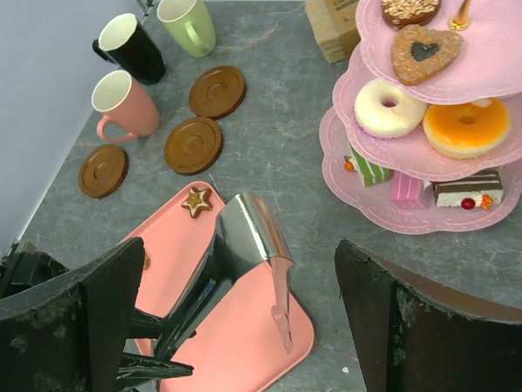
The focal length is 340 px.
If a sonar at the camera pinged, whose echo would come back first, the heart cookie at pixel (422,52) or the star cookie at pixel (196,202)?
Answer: the heart cookie
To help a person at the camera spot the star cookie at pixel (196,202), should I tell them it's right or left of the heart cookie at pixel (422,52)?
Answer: left
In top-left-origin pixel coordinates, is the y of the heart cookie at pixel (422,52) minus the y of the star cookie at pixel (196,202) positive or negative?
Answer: negative
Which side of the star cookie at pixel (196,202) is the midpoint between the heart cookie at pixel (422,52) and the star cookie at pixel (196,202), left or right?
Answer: right
